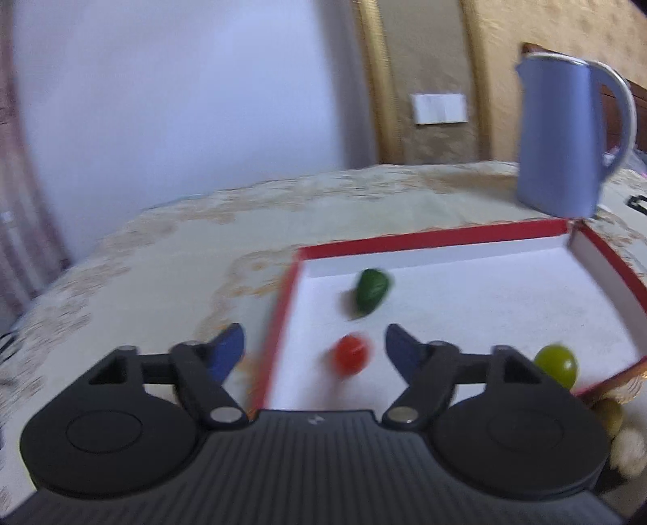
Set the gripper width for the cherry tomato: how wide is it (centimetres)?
2.7
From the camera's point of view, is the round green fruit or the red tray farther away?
red tray
